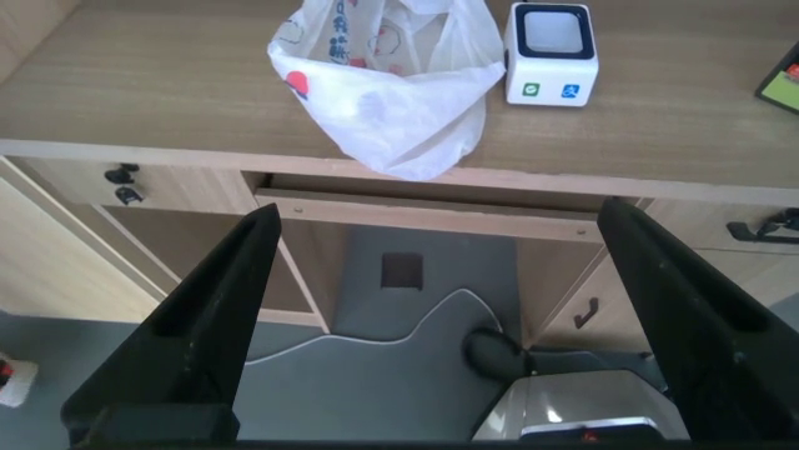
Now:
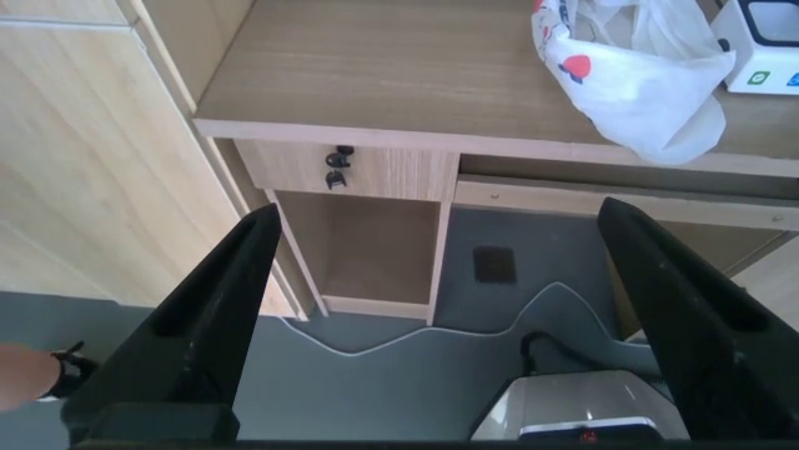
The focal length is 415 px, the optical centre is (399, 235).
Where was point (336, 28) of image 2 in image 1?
[142, 42]
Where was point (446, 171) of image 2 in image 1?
[237, 187]
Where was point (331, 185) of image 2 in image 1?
[126, 201]
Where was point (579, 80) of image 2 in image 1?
[304, 96]
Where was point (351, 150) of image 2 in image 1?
[136, 167]
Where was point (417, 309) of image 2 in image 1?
[305, 317]
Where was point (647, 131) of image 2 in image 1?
[370, 148]
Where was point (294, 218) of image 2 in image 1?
[140, 231]
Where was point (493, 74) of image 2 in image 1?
[278, 87]
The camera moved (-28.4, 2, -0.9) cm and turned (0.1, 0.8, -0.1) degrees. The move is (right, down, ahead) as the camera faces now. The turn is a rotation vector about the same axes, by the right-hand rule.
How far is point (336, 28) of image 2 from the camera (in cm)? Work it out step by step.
Same point in image 1: (142, 42)
Lens distortion: small
With the camera's turn undone = (142, 42) rotated by (-0.1, -0.8, 0.1) degrees = (134, 41)
Disparity in x = 134 - 336 = -202 px
Pixels from centre = 134 - 399 = -265 px
Depth = (focal length * move right - pixels from centre * move ahead) / disparity = (415 * (-28.4) - (-265) * (-0.9)) / (-202) = (-11786 - 238.5) / (-202) = -12024.5 / (-202) = 59.5 cm
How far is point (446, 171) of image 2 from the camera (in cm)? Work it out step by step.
Same point in image 1: (237, 187)
Lens distortion: small
With the camera's turn undone = (237, 187) rotated by (-0.1, -0.8, 0.1) degrees = (230, 187)
Disparity in x = 230 - 446 = -216 px
Pixels from centre = 230 - 399 = -169 px
Depth = (focal length * move right - pixels from centre * move ahead) / disparity = (415 * (-28.4) - (-169) * (-0.9)) / (-216) = (-11786 - 152.1) / (-216) = -11938.1 / (-216) = 55.3 cm
